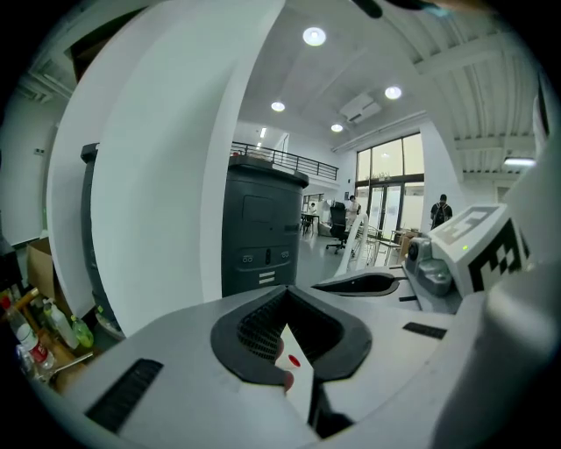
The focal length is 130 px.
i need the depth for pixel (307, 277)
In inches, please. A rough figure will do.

Approx. 70 in

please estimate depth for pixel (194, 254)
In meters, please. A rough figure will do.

Approx. 0.15 m

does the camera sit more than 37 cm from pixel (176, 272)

No

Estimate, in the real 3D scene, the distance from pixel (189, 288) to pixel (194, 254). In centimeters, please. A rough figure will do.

Approx. 6 cm

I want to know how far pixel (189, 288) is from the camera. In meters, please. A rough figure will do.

Approx. 0.16 m

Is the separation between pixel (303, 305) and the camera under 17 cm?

Yes

